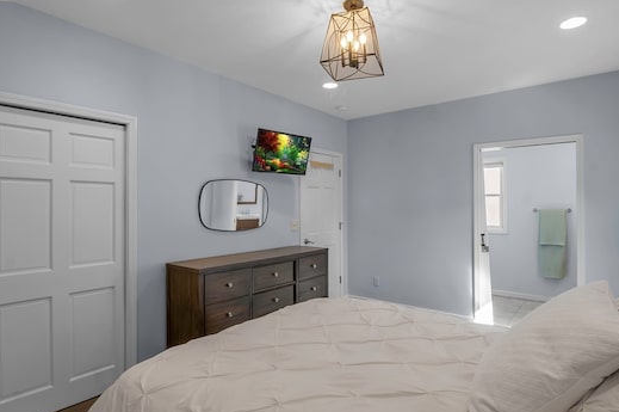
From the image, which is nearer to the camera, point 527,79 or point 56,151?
point 56,151

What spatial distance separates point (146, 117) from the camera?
9.14 ft

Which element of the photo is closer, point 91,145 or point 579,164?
point 91,145

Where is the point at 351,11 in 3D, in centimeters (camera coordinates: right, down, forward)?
(25, -118, 219)

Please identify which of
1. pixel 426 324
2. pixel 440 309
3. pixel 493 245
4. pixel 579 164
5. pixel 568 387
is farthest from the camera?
pixel 493 245

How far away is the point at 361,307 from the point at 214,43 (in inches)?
87.5

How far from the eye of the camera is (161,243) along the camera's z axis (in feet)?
9.40

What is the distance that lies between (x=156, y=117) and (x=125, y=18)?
73 cm

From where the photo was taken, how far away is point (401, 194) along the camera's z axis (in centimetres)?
460

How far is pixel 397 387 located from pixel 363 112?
3.94m

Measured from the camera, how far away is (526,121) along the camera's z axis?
12.4ft

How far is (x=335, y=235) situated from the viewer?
4874 mm

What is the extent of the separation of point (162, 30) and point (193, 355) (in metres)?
2.19

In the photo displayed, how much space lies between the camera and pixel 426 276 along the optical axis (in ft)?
14.4

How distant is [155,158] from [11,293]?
4.29 feet

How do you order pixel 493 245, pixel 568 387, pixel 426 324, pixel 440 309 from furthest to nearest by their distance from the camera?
1. pixel 493 245
2. pixel 440 309
3. pixel 426 324
4. pixel 568 387

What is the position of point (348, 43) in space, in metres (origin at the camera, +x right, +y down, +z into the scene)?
(0.22, -0.93, 2.06)

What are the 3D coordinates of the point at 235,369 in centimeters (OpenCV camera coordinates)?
(-30, 66, 140)

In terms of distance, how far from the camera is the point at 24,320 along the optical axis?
219 centimetres

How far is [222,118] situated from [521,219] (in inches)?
181

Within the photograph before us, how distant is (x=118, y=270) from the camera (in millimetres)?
2640

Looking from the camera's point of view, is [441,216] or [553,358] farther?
[441,216]

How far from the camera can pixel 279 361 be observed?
1.49 metres
